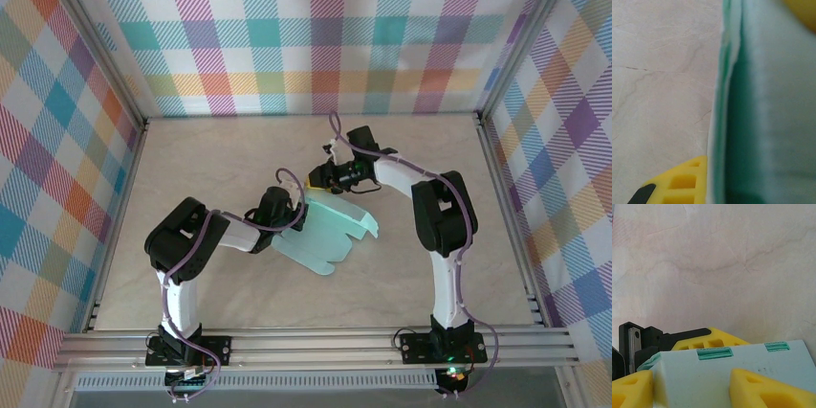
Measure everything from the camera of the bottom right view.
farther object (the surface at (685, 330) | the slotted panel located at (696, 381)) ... surface at (685, 330)
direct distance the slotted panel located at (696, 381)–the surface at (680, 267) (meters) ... 0.192
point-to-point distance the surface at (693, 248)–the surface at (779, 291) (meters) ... 0.122
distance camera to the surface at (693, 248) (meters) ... 0.241
